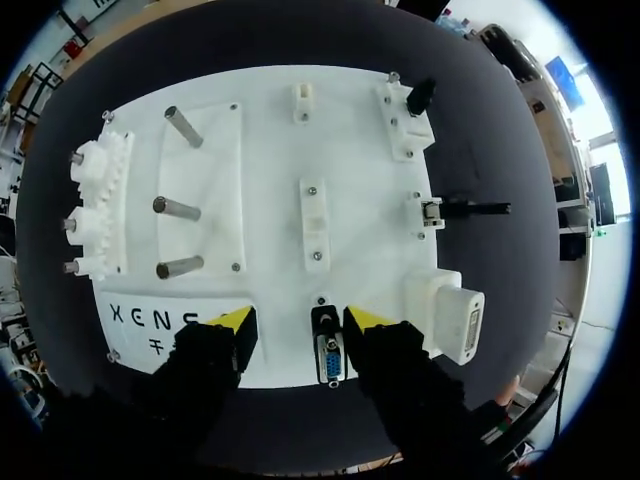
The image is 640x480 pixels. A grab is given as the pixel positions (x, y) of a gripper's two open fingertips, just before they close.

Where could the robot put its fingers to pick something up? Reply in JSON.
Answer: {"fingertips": [[276, 104], [326, 102]]}

